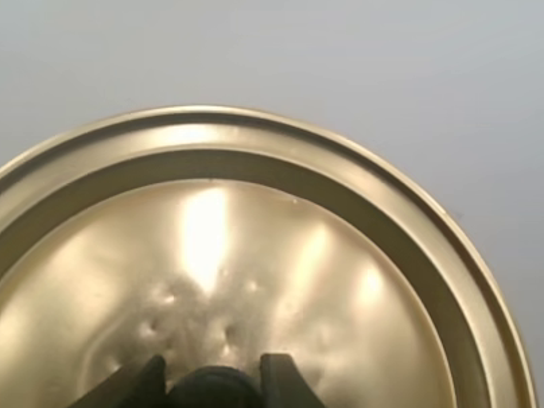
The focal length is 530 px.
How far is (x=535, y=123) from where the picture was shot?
41.4 cm

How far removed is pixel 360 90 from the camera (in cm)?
40.6

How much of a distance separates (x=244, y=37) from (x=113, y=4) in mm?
101

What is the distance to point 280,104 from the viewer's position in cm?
40.1

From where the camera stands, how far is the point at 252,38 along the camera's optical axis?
0.404m

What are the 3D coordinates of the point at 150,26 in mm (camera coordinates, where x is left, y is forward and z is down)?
(91, 401, -132)

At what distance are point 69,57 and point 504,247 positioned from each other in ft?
1.191

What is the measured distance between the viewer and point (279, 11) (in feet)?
1.334

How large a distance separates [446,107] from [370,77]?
0.063 metres

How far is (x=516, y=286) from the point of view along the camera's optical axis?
41.1 centimetres

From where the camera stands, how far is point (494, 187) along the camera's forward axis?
0.412m

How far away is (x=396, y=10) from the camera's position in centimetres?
41.0

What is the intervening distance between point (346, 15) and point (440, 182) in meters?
0.146

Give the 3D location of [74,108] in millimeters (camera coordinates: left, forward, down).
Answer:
(145, 389, -70)

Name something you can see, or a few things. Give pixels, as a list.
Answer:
- gold lid (194, 315)
